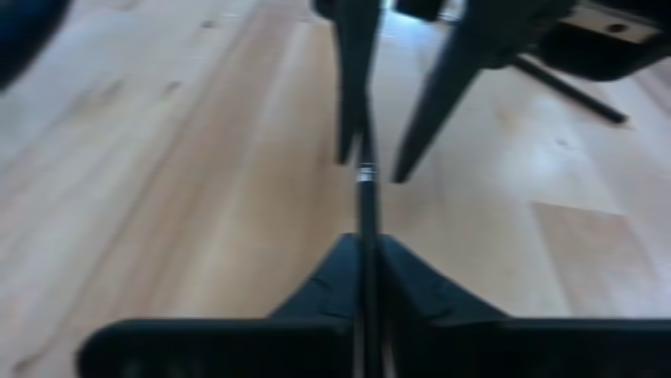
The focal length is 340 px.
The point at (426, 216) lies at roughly 0.14 m from the camera.
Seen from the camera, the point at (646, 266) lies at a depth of 0.14 m.
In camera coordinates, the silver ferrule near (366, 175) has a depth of 0.11 m.
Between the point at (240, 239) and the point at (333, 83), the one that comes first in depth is the point at (240, 239).
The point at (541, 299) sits 0.13 m from the camera.
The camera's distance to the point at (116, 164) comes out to 0.14 m.
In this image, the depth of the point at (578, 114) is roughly 0.22 m.
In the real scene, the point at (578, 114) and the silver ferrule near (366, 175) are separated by 0.18 m, point to point.
